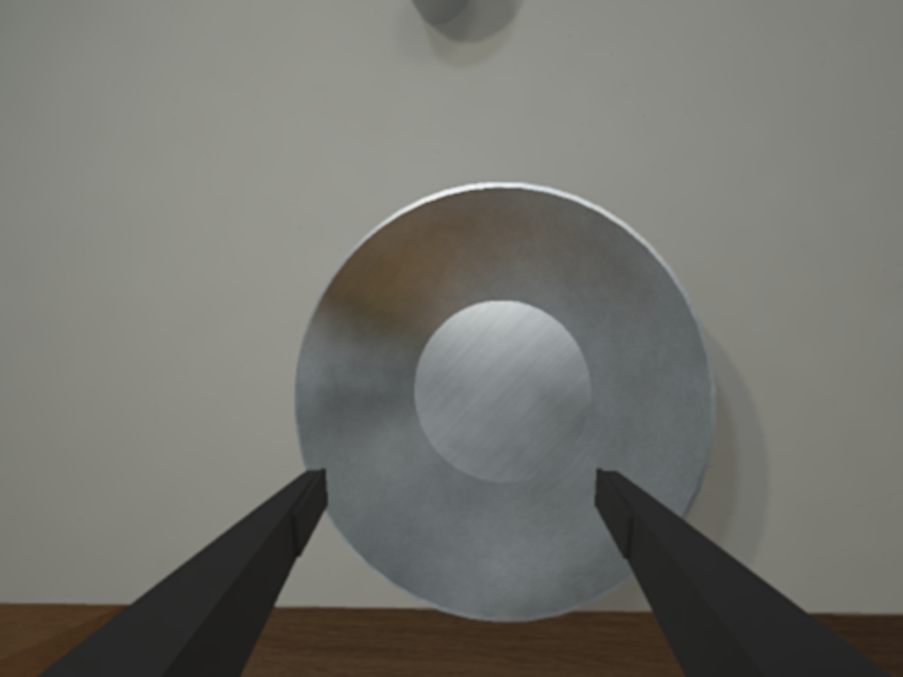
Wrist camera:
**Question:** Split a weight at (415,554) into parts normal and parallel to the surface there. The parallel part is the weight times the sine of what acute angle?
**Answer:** 51 degrees

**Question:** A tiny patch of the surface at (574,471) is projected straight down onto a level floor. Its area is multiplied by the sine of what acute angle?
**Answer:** 45 degrees

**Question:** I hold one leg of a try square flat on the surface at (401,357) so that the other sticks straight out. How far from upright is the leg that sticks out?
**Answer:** 45 degrees

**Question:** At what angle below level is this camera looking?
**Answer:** 69 degrees

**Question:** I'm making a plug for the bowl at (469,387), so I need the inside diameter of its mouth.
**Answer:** 255 mm

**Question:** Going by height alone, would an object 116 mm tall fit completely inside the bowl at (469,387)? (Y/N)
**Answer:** N

